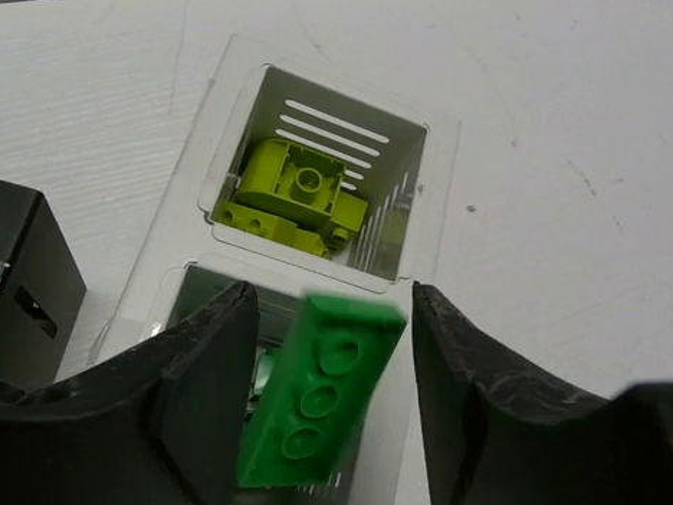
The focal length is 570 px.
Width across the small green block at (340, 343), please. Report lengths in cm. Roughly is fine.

3 centimeters.

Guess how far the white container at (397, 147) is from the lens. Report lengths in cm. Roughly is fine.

26 centimeters.

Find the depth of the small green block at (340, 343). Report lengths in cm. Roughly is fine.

13 centimeters.

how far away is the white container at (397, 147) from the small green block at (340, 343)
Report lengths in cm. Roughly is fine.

15 centimeters.

